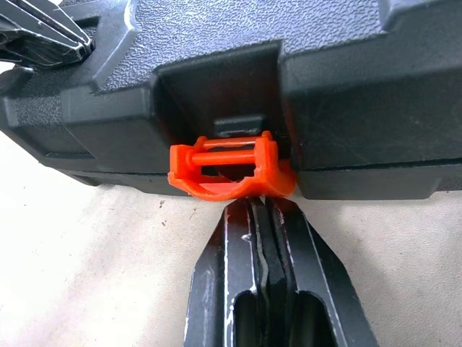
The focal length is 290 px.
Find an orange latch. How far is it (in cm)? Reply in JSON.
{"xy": [273, 178], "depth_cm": 7.1}
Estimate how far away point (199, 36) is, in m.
0.074
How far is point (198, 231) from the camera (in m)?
0.114
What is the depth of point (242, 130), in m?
0.079
